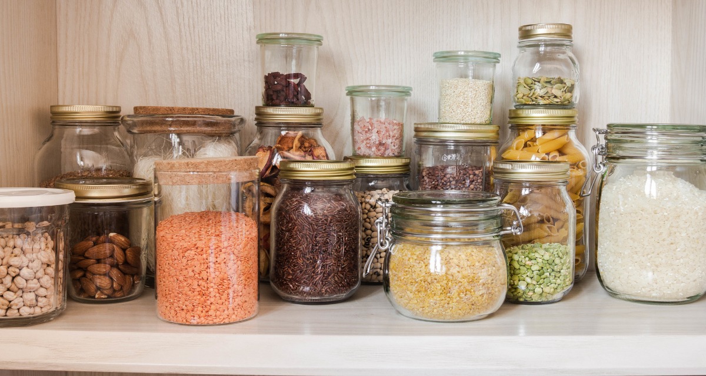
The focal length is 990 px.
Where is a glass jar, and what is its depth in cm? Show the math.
Pixel: (279, 151)
Endpoints: (260, 277), (296, 108)
Size in pixels = sqrt((296 - 260)^2 + (277 - 108)^2) = 173 px
Physical size: about 18.7 cm
Distance from the camera = focal length * physical size / size in pixels = 990 * 18.7 / 173 = 107.0 cm
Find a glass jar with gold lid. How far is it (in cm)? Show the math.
Pixel: (315, 233)
Endpoints: (313, 302), (317, 160)
Size in pixels = sqrt((317 - 313)^2 + (302 - 160)^2) = 142 px
Physical size: about 14.1 cm
Distance from the camera = focal length * physical size / size in pixels = 990 * 14.1 / 142 = 98.3 cm
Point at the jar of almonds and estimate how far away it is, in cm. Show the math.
Pixel: (109, 237)
Endpoints: (103, 301), (115, 178)
Size in pixels = sqrt((115 - 103)^2 + (301 - 178)^2) = 124 px
Physical size: about 12.4 cm
Distance from the camera = focal length * physical size / size in pixels = 990 * 12.4 / 124 = 99.0 cm
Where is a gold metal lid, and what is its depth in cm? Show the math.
Pixel: (107, 188)
Endpoints: (54, 186), (151, 190)
Size in pixels = sqrt((151 - 54)^2 + (190 - 186)^2) = 97 px
Physical size: about 9.7 cm
Distance from the camera = focal length * physical size / size in pixels = 990 * 9.7 / 97 = 99.0 cm
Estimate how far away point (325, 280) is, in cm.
98.8
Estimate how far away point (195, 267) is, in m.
0.924
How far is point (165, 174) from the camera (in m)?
0.956
